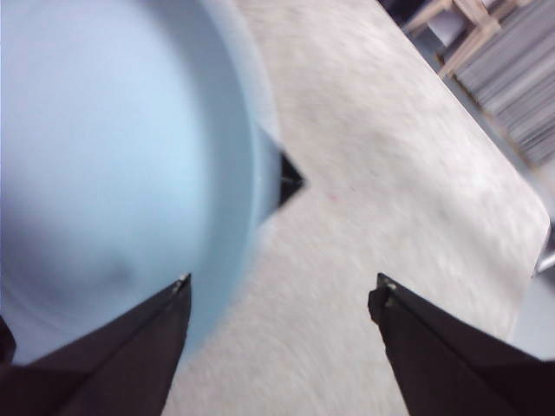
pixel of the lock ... not in this picture
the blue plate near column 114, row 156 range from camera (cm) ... 20.2
